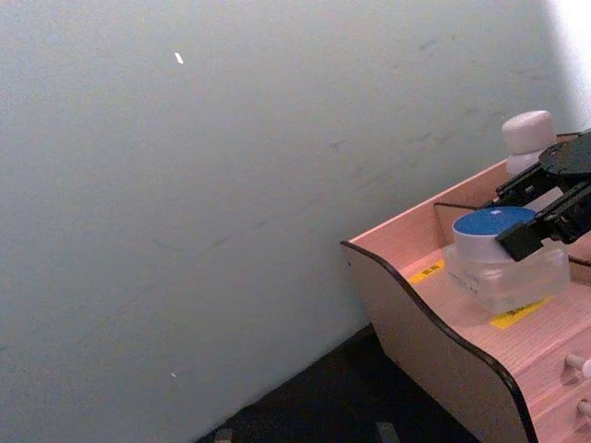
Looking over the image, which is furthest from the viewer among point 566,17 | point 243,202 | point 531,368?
point 566,17

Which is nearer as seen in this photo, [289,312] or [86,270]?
[86,270]

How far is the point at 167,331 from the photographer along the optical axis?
0.38 m

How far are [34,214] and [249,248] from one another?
0.20m

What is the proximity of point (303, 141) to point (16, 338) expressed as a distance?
331mm

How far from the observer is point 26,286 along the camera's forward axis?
0.33 meters

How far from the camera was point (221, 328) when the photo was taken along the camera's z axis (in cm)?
39.9

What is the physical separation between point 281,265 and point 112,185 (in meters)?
0.19

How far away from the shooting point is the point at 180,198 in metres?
0.35

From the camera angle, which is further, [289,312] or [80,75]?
[289,312]

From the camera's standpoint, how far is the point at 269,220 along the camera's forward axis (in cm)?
38.9

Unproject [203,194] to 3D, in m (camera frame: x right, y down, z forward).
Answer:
(-0.092, -0.021, 0.360)

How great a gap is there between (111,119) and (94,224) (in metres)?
0.10

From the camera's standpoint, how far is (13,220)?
1.021 ft

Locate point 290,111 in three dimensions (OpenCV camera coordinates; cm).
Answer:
(-0.7, -10.6, 36.9)

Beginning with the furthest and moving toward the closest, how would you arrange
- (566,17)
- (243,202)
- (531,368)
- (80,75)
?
(566,17)
(243,202)
(80,75)
(531,368)

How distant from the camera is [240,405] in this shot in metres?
0.44

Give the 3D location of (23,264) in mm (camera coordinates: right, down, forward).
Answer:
(-244, 43, 321)

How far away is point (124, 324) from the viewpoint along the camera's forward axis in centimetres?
36.3

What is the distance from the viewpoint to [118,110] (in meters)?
0.32

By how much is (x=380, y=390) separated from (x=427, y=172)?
0.26m

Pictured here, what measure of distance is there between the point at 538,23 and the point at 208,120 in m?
0.42

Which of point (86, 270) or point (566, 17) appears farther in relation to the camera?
point (566, 17)
